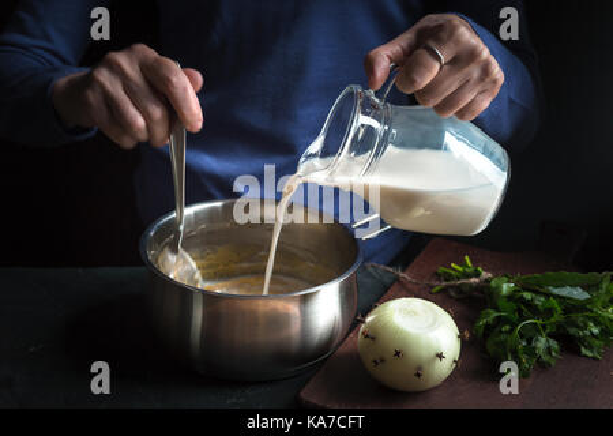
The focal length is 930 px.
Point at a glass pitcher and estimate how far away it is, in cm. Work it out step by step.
Position in the image: (410, 165)
Edge pixels: (320, 132), (503, 195)
Span in pixels = √((503 - 320)² + (195 - 132)²) = 194 px
Actual span ≈ 15.7 cm
Distance = focal length · actual span / span in pixels = 930 · 15.7 / 194 = 75.3 cm
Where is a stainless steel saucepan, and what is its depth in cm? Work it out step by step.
Position in the image: (252, 315)
Edge pixels: (151, 285), (356, 301)
Span in pixels = √((356 - 151)² + (301 - 285)²) = 206 px
Actual span ≈ 15.9 cm
Distance = focal length · actual span / span in pixels = 930 · 15.9 / 206 = 71.8 cm
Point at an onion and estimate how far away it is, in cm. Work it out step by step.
Position in the image: (409, 344)
Edge pixels: (358, 337), (459, 352)
Span in pixels = √((459 - 358)² + (352 - 337)²) = 102 px
Actual span ≈ 7.9 cm
Distance = focal length · actual span / span in pixels = 930 · 7.9 / 102 = 72.0 cm
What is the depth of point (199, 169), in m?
0.950
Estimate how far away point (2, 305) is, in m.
0.819
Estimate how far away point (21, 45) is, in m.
0.870
